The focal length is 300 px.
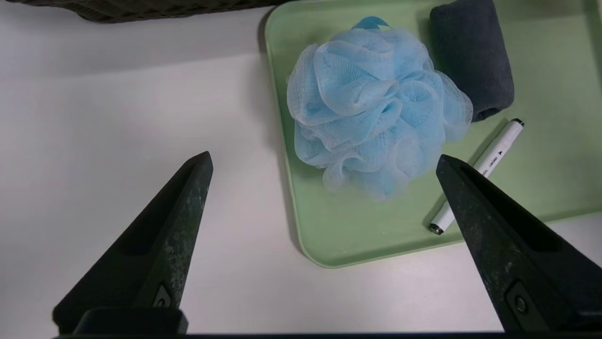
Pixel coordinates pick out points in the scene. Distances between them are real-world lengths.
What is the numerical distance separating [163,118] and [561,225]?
0.439 m

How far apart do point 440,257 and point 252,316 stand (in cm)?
20.0

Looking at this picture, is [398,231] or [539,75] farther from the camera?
[539,75]

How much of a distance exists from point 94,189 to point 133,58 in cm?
13.4

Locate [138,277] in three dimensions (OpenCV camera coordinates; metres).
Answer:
(-0.037, 0.024, 0.068)

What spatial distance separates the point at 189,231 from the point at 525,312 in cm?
9.6

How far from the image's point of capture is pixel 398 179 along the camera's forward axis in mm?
224

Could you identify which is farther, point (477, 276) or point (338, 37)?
point (477, 276)

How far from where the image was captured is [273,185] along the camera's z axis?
0.303 m

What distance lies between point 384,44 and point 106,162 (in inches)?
10.59

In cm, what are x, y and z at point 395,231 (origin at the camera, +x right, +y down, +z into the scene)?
(9.7, 6.1, 31.0)

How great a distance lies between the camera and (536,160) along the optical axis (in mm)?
333

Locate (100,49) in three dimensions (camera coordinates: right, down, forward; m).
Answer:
(-0.198, -0.121, 0.297)

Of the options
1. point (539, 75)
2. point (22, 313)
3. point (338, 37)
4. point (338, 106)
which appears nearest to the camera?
point (338, 106)

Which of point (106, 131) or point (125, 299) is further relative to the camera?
point (106, 131)

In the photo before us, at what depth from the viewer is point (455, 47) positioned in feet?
0.969

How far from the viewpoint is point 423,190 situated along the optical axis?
316 millimetres

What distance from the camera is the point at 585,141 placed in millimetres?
341

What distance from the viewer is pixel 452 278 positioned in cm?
31.3

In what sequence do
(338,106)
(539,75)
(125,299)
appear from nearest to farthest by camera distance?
1. (125,299)
2. (338,106)
3. (539,75)

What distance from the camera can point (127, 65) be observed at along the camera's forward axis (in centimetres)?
29.8

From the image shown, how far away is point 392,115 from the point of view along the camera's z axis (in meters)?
0.207
